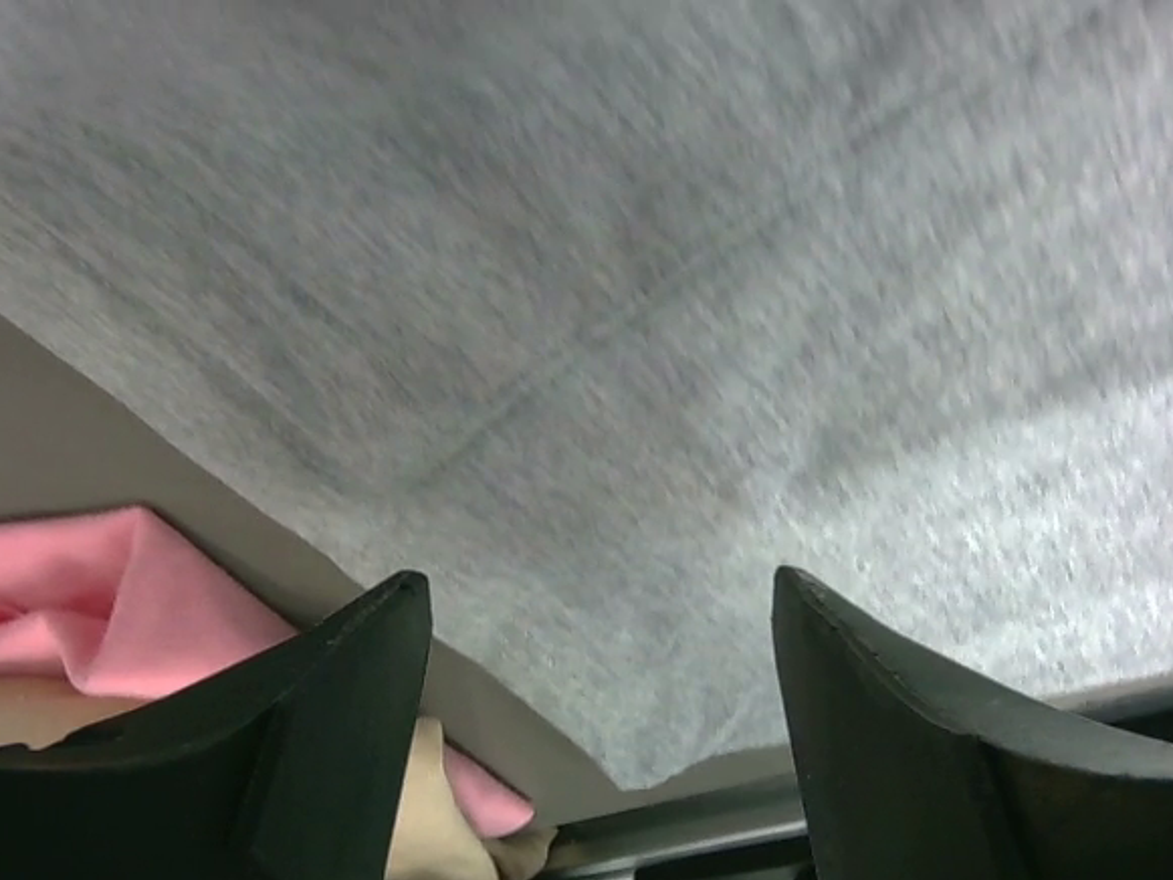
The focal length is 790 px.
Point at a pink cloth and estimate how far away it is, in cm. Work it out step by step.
Location: (19, 576)
Edges: (115, 511), (115, 695)
Size in pixels = 695 - 511 = 184 px
True size ≈ 4.1 cm
Depth = focal length * true size / size in pixels = 790 * 4.1 / 184 = 17.6 cm
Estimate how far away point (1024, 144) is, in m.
0.105
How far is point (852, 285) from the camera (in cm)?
12.4
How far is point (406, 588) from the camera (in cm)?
13.1
